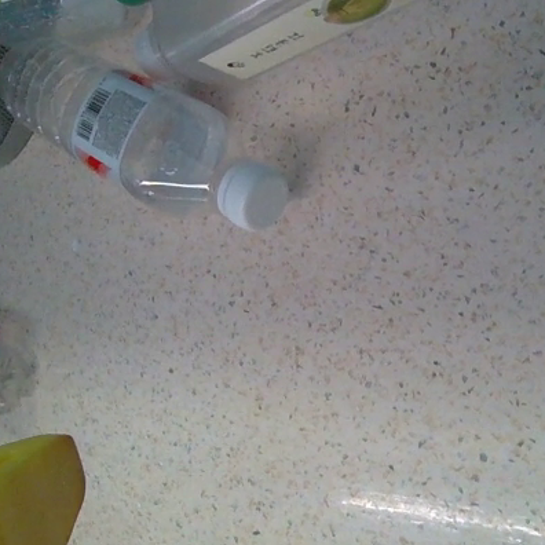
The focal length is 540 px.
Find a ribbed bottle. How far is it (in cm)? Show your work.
Location: (152, 147)
Endpoints: (120, 183), (165, 87)
Span in the image = sqrt((165 - 120)^2 + (183 - 87)^2) = 106 px
True span: about 5.3 cm
Distance = focal length * true span / span in the image = 540 * 5.3 / 106 = 27.0 cm
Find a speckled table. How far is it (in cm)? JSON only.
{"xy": [516, 271], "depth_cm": 22.1}
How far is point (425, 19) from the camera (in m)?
0.243
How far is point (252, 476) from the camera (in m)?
0.303
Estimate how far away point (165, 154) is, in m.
0.261
